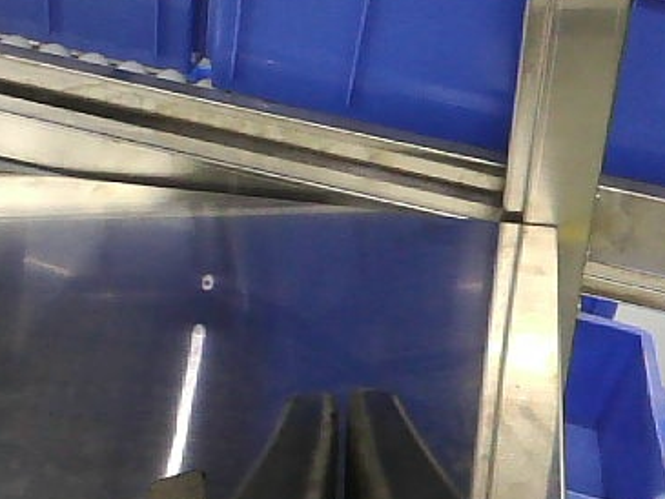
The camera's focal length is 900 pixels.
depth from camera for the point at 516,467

Roughly 45.4 cm from the viewpoint.

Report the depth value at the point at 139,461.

Maybe 45.5 cm.

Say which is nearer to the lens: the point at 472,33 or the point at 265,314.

The point at 265,314 is nearer the lens.

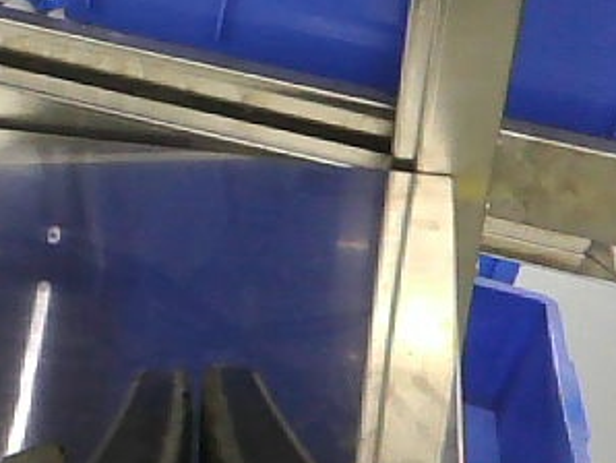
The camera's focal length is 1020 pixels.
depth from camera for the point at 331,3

Roughly 71.7 cm from the viewpoint.

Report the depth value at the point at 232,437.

Maybe 9.9 cm.

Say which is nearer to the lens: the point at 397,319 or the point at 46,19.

The point at 397,319 is nearer the lens.

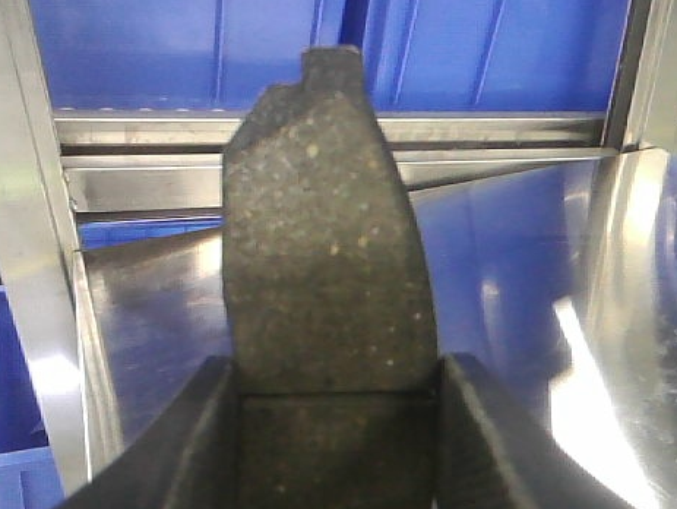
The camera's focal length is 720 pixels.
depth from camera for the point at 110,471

Roughly 8.6 cm from the viewpoint.

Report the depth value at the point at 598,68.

Maybe 82.2 cm.

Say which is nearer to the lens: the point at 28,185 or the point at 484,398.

The point at 484,398 is nearer the lens.

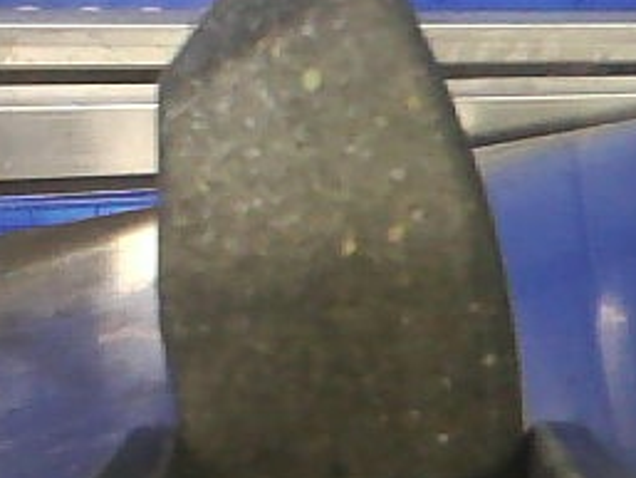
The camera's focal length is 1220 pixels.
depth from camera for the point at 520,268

Roughly 58.5 cm from the viewpoint.

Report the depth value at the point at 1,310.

Maybe 56.1 cm.

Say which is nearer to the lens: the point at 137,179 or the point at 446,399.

The point at 446,399 is nearer the lens.

